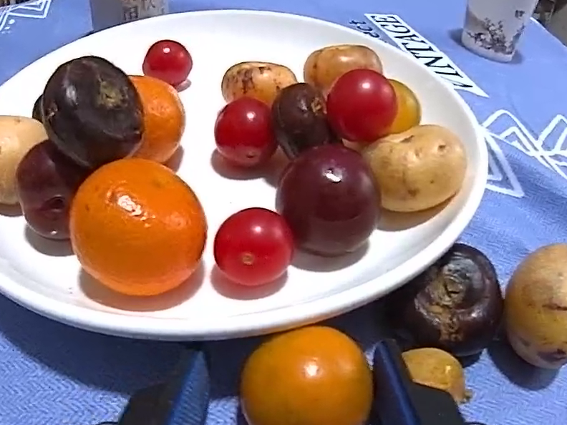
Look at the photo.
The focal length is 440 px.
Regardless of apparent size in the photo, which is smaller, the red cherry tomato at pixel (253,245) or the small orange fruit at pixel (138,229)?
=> The red cherry tomato.
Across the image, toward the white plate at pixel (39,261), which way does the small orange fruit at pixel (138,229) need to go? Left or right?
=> Left.
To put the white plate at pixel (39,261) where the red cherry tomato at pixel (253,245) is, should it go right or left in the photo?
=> Right.
